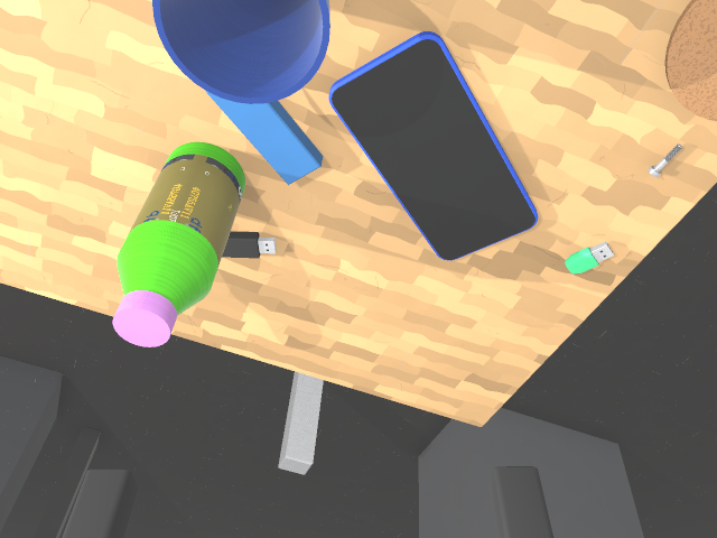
The bottle at pixel 177,241 or the phone at pixel 434,147, farther from camera? Answer in a sentence.
The phone sits farther back.
depth from camera for the USB stick at pixel 248,244
Answer in a sentence.
It's about 46.7 centimetres away.
Along the viewing direction, how far away is the block at pixel 273,137? Tell me briefly.
Maybe 40.1 centimetres.
